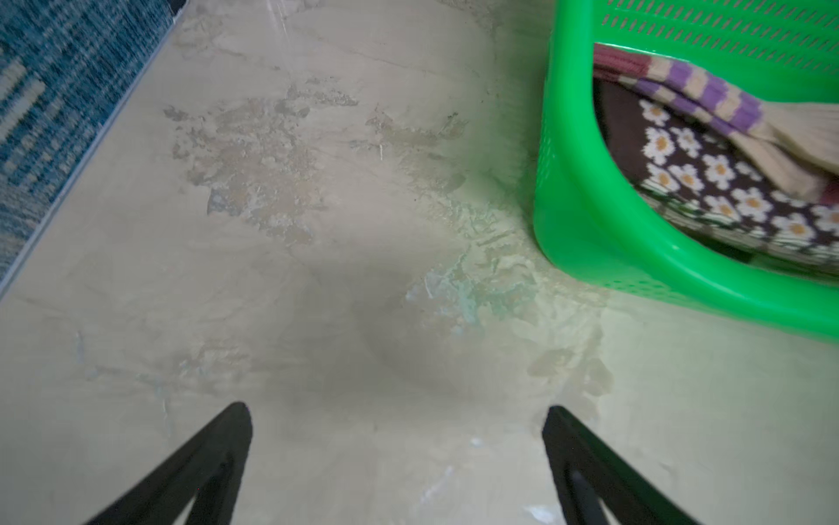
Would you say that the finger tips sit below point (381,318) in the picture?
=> Yes
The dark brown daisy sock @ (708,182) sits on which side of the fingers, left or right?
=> Right
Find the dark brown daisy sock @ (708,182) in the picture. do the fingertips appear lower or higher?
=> Lower
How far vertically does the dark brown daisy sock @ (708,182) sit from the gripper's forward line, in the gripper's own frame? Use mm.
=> 48 mm up
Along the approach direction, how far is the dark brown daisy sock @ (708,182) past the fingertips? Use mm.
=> 101 mm
